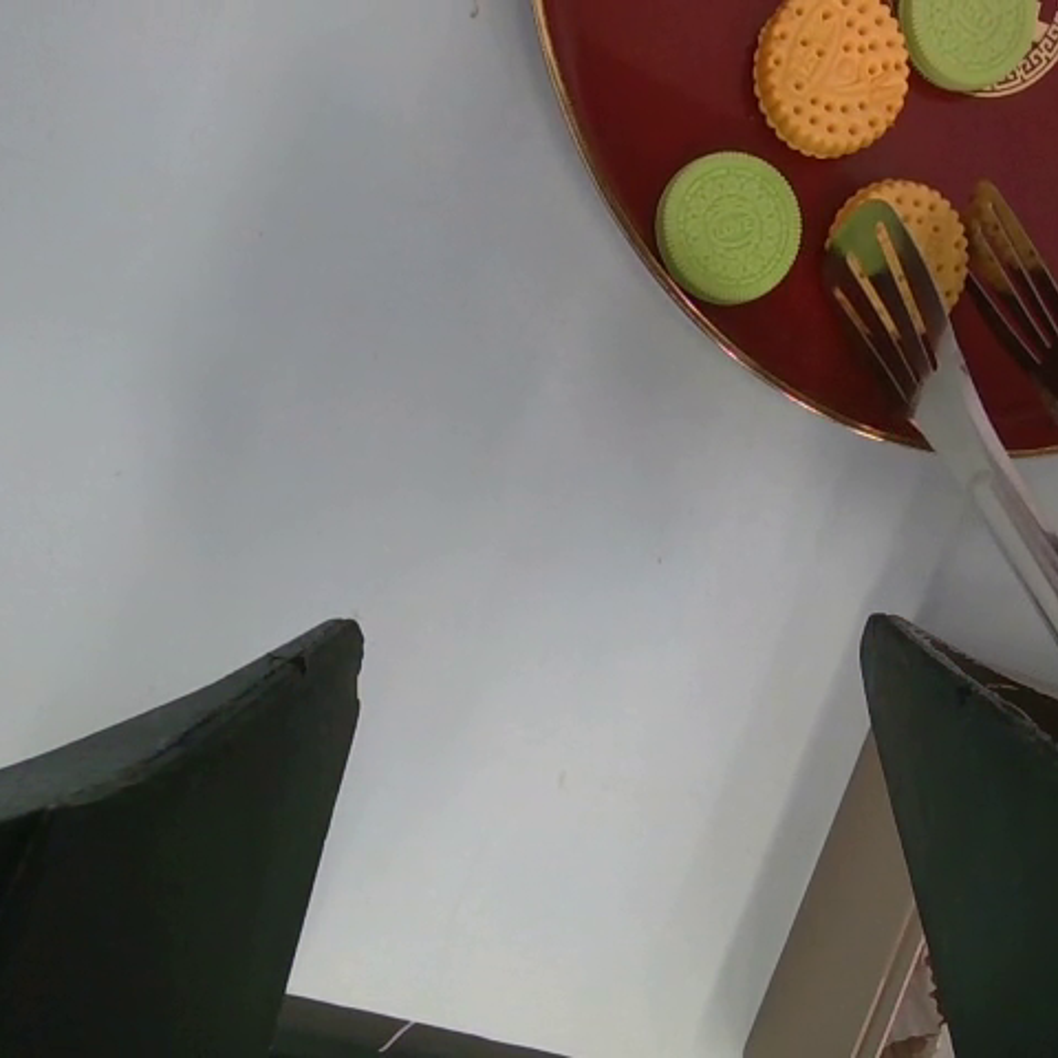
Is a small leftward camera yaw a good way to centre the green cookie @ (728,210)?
no
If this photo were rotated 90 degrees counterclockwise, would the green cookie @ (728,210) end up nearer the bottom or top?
top
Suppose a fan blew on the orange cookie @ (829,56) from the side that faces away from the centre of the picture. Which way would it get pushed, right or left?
left
